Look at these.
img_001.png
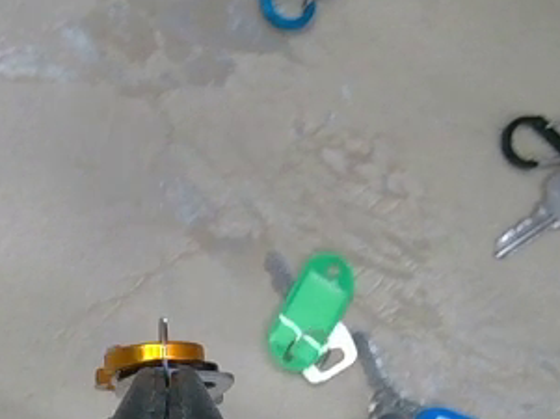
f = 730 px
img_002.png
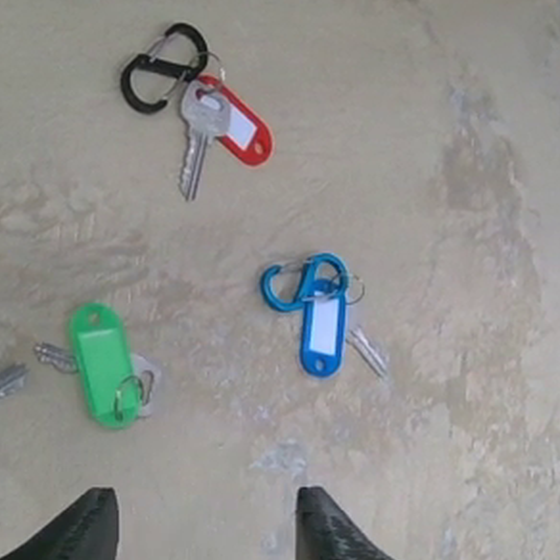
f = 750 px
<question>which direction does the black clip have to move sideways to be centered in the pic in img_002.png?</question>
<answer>Right.</answer>
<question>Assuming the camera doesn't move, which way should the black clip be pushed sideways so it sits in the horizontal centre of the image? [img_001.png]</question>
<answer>Left.</answer>
